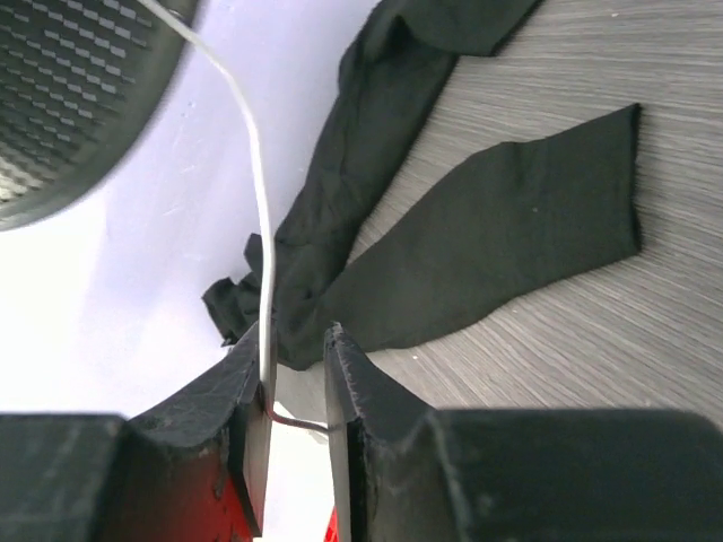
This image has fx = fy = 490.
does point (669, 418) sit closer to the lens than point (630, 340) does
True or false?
True.
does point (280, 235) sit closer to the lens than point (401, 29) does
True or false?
False.
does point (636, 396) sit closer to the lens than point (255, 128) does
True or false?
True.
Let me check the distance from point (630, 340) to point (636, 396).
1.1 inches.
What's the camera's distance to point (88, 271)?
23.6 inches.
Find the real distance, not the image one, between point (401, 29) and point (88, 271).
18.6 inches.
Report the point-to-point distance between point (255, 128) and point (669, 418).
24.3 inches.
